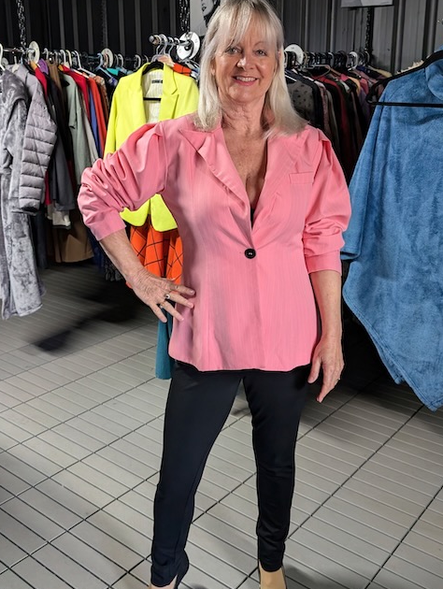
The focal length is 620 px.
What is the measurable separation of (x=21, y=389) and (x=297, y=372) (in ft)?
7.49

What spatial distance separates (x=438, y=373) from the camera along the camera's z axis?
8.12 ft

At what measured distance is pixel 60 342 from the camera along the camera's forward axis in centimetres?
419

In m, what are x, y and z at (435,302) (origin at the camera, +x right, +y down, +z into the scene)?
(0.83, 0.03, 2.42)

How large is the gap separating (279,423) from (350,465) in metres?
1.23

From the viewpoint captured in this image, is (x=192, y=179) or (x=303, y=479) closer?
(x=192, y=179)

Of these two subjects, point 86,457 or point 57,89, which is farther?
point 57,89

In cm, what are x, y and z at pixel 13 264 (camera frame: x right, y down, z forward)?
(-121, -18, 359)

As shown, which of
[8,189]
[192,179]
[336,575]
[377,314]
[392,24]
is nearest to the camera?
[192,179]

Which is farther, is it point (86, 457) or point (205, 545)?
point (86, 457)

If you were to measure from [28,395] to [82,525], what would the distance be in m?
1.21

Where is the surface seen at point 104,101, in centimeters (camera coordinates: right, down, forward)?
(-73, -120, 379)

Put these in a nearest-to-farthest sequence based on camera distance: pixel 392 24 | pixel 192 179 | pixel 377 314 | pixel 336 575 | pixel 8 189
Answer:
pixel 192 179 → pixel 336 575 → pixel 377 314 → pixel 8 189 → pixel 392 24

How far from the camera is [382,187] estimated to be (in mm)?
2444

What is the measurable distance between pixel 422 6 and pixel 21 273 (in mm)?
3186

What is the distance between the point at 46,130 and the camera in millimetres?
3392

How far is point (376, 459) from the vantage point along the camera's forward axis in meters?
2.85

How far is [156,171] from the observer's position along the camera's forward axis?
5.29 ft

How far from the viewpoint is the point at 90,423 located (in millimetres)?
3154

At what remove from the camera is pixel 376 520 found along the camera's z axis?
2.44 meters

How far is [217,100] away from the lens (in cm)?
160

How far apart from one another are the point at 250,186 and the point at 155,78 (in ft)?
5.37

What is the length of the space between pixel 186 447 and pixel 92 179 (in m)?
0.76
